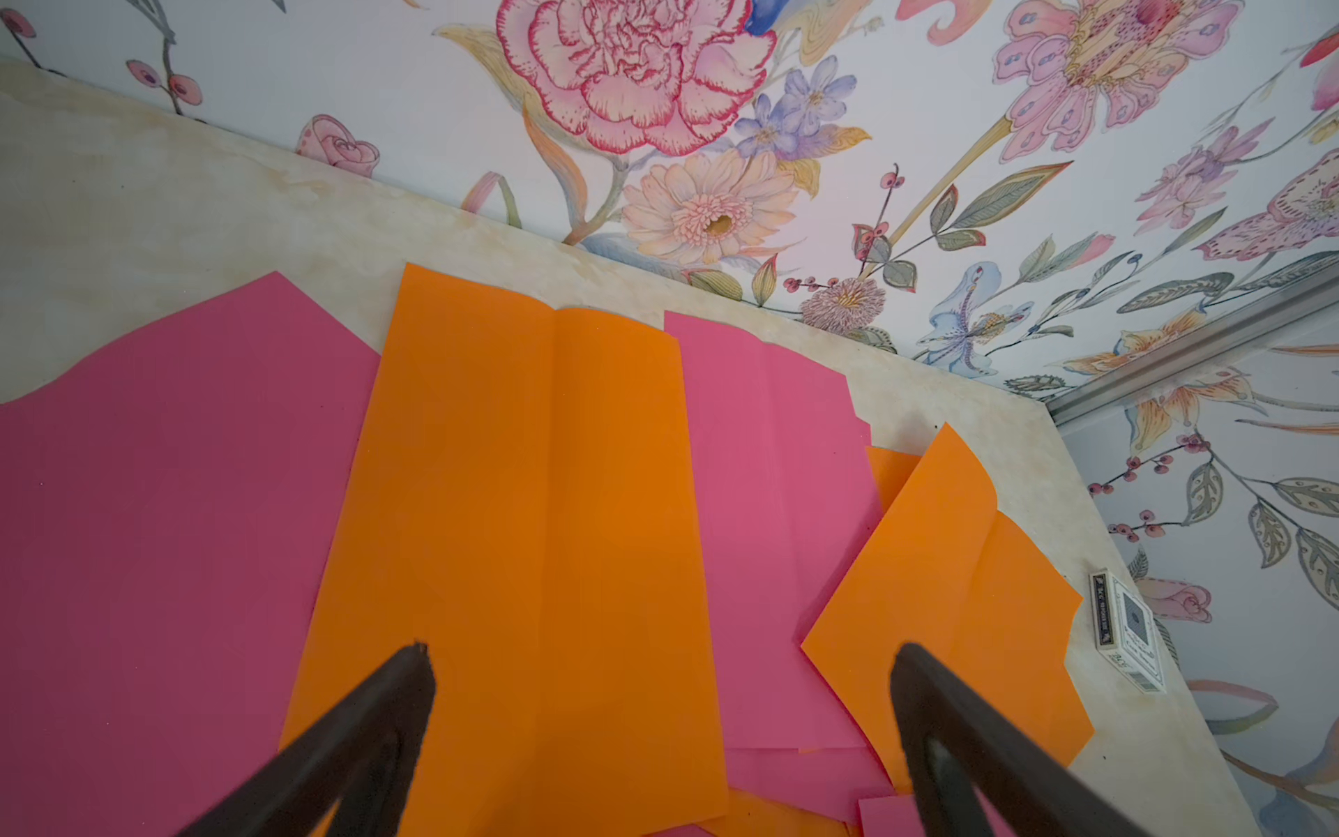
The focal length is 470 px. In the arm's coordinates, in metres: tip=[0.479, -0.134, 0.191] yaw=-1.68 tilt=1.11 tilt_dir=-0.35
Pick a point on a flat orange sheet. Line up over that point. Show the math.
Flat orange sheet: pixel (522, 508)
Spot straight below the gripper: (503, 712)
Offset right in the picture ≈ -0.008 m (measured parallel to the ground, though from here the point appears right of the landing spot)
Offset up in the picture ≈ 0.097 m
Picture right, in the arm's axes = (cos(yaw), sin(yaw)) = (cos(-1.68), sin(-1.68)) = (-0.109, -0.994)
Picture up, in the arm's axes = (-sin(yaw), cos(yaw)) = (0.994, -0.109)
Move = offset right × picture right + offset up × picture up = -0.008 × (-0.109, -0.994) + 0.097 × (0.994, -0.109) = (0.097, -0.003) m
New position = tip + move = (0.479, -0.134) + (0.097, -0.003) = (0.576, -0.137) m
Distance to move = √(0.097² + (-0.003)²) = 0.097 m
Lined up to begin with (within 0.02 m)? 0.097 ≥ 0.02, so no
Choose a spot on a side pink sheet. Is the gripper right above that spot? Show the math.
Side pink sheet: pixel (145, 543)
Spot straight below the gripper: (503, 712)
Offset right in the picture ≈ -0.160 m
Offset up in the picture ≈ 0.055 m
Picture right, in the arm's axes = (cos(yaw), sin(yaw)) = (cos(-1.68), sin(-1.68)) = (-0.109, -0.994)
Picture up, in the arm's axes = (-sin(yaw), cos(yaw)) = (0.994, -0.109)
Move = offset right × picture right + offset up × picture up = -0.160 × (-0.109, -0.994) + 0.055 × (0.994, -0.109) = (0.072, 0.153) m
New position = tip + move = (0.479, -0.134) + (0.072, 0.153) = (0.551, 0.019) m
Distance to move = √(0.072² + 0.153²) = 0.169 m
Lined up (within 0.02 m)? 0.169 ≥ 0.02, so no
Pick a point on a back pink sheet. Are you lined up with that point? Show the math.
Back pink sheet: pixel (768, 508)
Spot straight below the gripper: (503, 712)
Offset right in the picture ≈ 0.173 m
Offset up in the picture ≈ 0.129 m
Picture right, in the arm's axes = (cos(yaw), sin(yaw)) = (cos(-1.68), sin(-1.68)) = (-0.109, -0.994)
Picture up, in the arm's axes = (-sin(yaw), cos(yaw)) = (0.994, -0.109)
Move = offset right × picture right + offset up × picture up = 0.173 × (-0.109, -0.994) + 0.129 × (0.994, -0.109) = (0.109, -0.186) m
New position = tip + move = (0.479, -0.134) + (0.109, -0.186) = (0.588, -0.320) m
Distance to move = √(0.109² + (-0.186)²) = 0.216 m
Lined up (within 0.02 m)? 0.216 ≥ 0.02, so no
